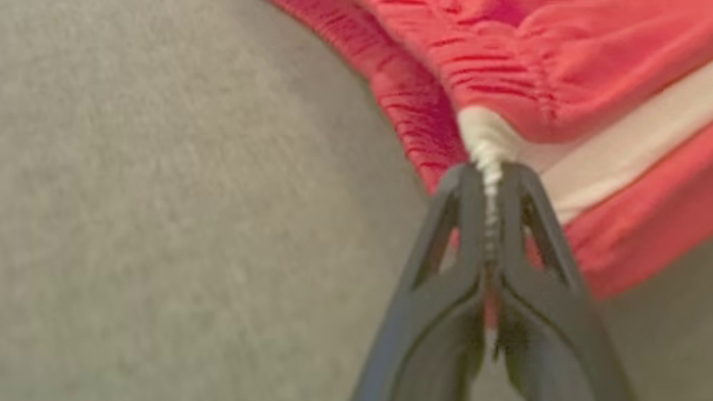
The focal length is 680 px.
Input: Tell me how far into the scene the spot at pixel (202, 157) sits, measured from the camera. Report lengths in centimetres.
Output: 17.8 cm
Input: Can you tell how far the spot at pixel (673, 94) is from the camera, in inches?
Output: 5.1 in
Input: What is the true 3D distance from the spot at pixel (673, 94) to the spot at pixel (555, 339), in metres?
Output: 0.080 m
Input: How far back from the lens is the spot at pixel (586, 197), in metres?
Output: 0.121 m
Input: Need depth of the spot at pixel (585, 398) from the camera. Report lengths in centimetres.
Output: 6.6 cm
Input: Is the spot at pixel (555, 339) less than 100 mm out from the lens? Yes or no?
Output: yes
